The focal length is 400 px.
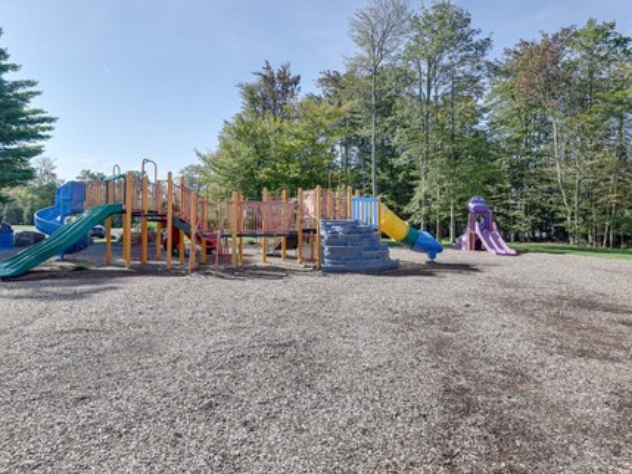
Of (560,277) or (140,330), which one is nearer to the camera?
(140,330)

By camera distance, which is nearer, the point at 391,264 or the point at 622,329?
the point at 622,329

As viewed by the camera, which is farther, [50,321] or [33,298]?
[33,298]

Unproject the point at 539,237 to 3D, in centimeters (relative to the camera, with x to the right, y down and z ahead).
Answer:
(1725, -5, 3197)

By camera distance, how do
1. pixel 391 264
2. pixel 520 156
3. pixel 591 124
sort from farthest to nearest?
pixel 520 156 > pixel 591 124 > pixel 391 264

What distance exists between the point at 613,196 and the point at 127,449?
2699 centimetres

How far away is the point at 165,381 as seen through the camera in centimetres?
354

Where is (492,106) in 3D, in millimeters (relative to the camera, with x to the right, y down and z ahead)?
(11601, -8680, 26671)

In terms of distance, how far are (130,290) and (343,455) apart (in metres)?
6.41

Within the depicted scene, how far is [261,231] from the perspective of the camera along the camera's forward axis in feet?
39.4

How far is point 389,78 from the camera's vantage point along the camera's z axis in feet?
79.6

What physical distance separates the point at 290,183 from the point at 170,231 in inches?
519

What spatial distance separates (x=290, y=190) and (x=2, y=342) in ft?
67.0

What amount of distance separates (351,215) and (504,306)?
6856 mm

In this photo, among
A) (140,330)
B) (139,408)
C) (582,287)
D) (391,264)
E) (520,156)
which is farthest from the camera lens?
(520,156)

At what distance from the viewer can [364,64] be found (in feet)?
78.7

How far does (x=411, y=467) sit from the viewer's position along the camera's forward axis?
2.44 metres

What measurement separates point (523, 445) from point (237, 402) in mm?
2005

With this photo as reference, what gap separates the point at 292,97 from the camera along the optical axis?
107 ft

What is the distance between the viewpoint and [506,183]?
27833mm

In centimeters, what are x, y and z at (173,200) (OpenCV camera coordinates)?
(-421, -108, 1151)

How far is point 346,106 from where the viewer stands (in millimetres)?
25757

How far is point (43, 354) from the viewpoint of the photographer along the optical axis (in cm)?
415
